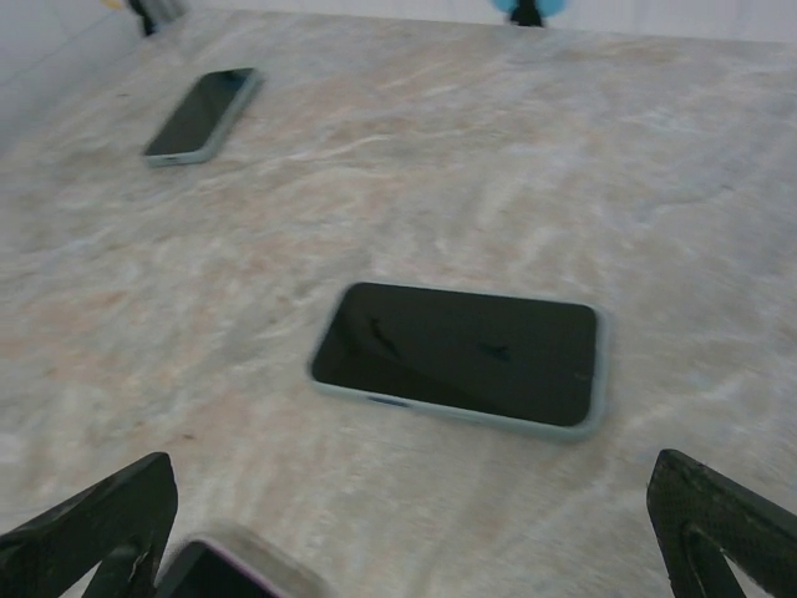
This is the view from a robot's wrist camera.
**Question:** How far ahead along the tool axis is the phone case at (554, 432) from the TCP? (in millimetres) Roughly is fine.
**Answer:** 98 mm

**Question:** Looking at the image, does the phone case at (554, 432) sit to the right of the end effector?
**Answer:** yes

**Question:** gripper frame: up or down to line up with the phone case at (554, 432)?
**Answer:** down

